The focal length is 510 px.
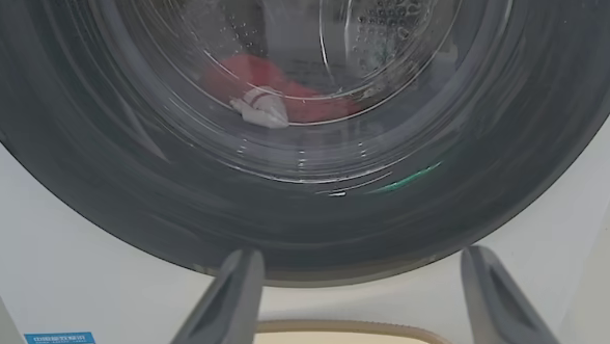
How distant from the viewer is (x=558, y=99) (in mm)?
362

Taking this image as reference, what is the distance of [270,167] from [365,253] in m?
0.11

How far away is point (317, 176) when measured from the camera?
1.402ft

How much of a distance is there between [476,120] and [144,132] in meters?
0.26

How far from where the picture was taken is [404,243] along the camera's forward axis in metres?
0.42

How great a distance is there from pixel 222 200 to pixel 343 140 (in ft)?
0.37

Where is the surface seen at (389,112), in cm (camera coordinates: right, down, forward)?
(7.3, -5.0, 42.7)

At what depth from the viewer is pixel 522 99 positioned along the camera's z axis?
1.214 ft

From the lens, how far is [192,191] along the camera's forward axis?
1.406 feet

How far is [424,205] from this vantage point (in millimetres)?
416

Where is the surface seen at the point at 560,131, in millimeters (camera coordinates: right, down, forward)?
(195, -31, 368)

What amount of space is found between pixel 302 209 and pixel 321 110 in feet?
0.28

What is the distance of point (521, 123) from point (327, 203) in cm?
16.8

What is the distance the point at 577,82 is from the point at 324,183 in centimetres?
20.9

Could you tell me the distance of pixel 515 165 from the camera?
0.39 m

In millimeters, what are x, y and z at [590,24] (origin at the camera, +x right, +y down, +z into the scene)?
(200, -103, 340)

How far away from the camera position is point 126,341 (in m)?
0.51

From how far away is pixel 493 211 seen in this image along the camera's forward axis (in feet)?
1.32
